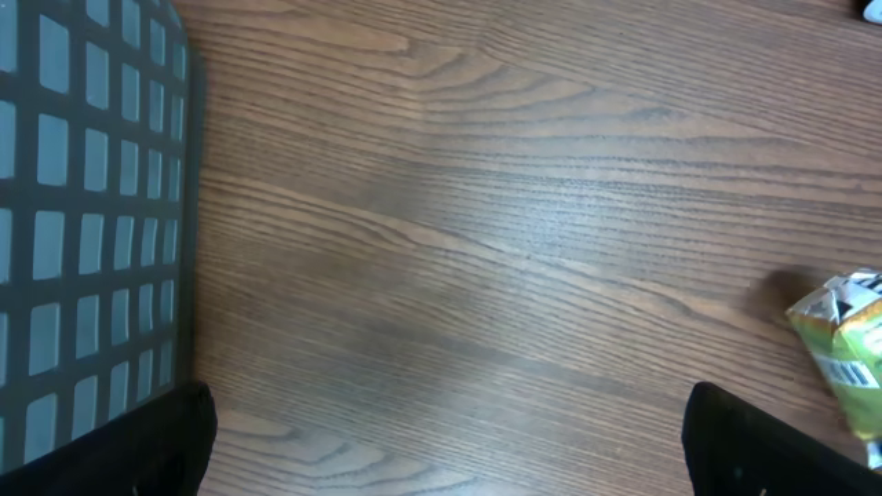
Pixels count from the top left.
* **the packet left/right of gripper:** right
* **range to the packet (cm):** 25.9
